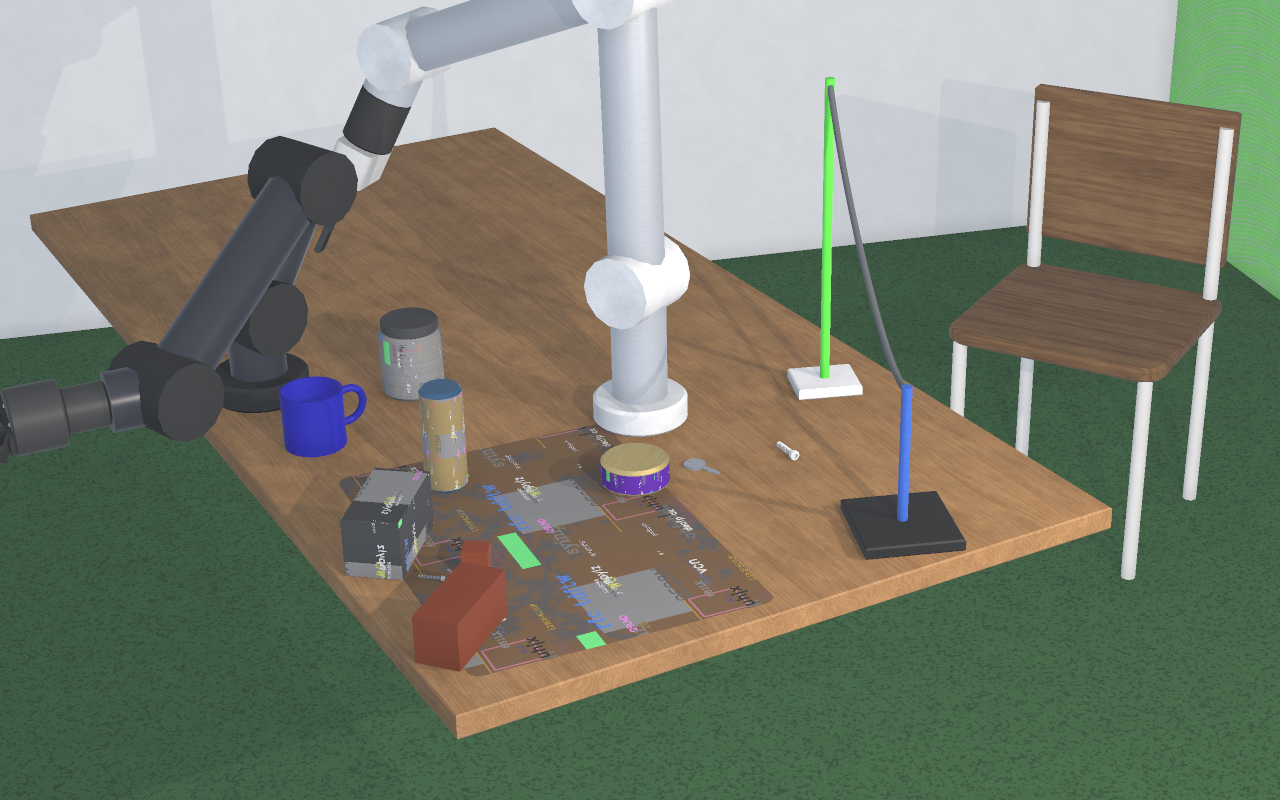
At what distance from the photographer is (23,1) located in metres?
5.03

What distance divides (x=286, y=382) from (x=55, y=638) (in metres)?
1.50

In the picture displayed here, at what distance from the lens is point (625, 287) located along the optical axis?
2.62 m

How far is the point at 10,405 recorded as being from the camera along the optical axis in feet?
8.14

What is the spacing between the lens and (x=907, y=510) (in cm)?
244.9

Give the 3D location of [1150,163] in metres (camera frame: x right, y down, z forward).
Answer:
(1.027, -0.476, 4.218)

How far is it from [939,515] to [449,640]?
62.3 cm

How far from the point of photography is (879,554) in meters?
2.40

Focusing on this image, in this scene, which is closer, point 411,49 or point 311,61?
point 411,49

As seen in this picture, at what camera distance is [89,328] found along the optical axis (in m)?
5.41

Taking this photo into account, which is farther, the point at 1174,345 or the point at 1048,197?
the point at 1048,197

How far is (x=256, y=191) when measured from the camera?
2.79 meters

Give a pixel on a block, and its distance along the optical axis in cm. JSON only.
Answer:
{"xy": [476, 552], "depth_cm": 237.5}

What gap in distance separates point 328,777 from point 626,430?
4.014ft

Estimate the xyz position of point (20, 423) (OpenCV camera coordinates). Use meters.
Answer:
(-0.733, 0.028, 2.479)

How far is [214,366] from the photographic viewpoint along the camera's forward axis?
2.61 metres

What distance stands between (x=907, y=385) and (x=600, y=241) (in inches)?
40.92

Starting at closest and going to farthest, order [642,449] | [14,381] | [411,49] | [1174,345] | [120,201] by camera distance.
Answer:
[642,449] → [411,49] → [120,201] → [1174,345] → [14,381]
